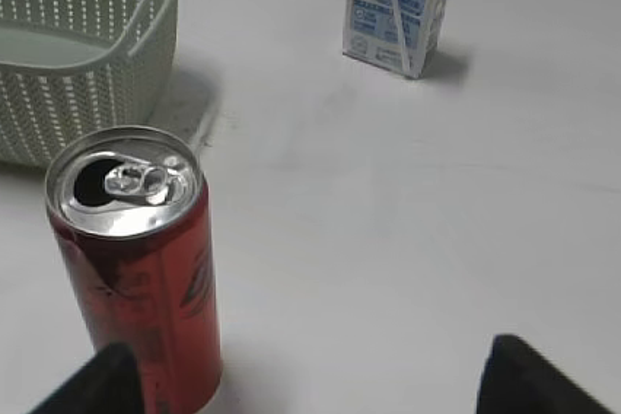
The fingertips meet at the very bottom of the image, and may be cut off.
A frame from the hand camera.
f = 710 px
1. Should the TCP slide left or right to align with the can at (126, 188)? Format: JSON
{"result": "left"}
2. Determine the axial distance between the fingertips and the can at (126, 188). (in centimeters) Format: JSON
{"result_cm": 13.3}
